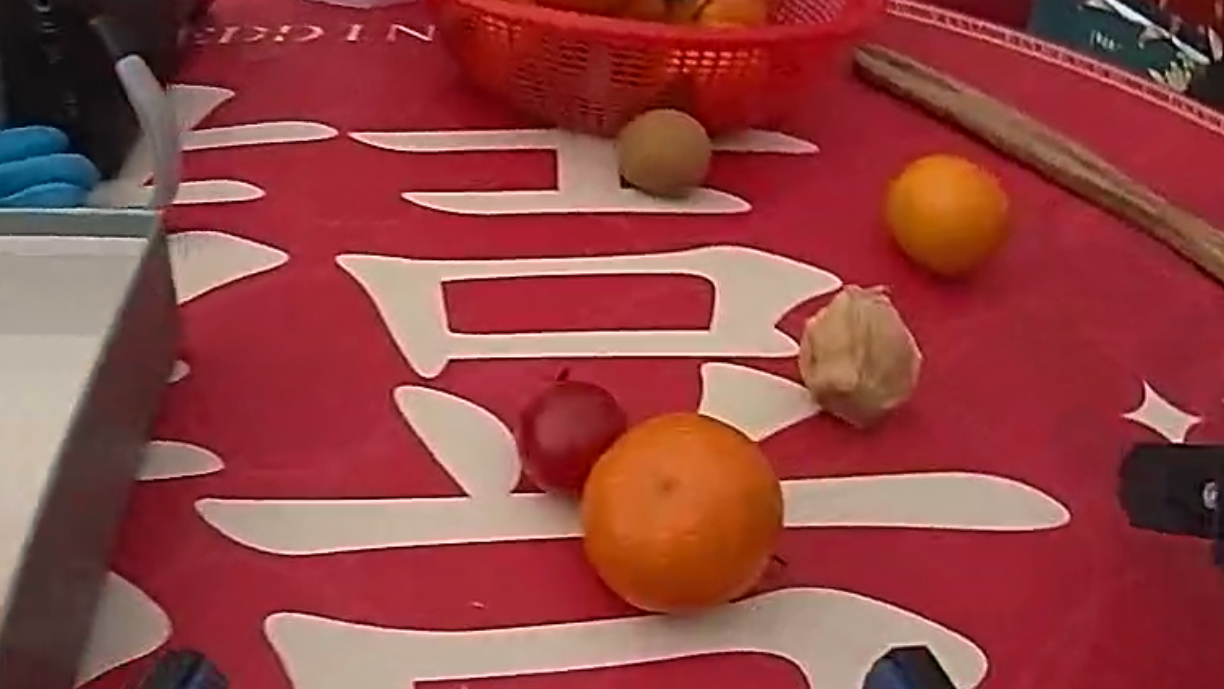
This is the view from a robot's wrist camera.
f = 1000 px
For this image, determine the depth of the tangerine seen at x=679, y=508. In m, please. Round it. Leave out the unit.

0.16

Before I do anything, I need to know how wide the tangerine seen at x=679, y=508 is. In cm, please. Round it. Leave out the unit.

4

